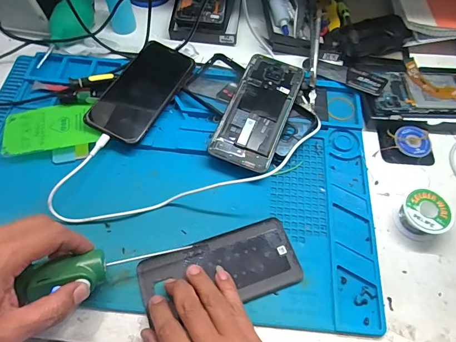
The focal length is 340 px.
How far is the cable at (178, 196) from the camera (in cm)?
40.8
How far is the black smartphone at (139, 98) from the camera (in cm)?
44.0
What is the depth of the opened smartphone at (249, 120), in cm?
42.7
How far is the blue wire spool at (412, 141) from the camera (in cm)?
43.7
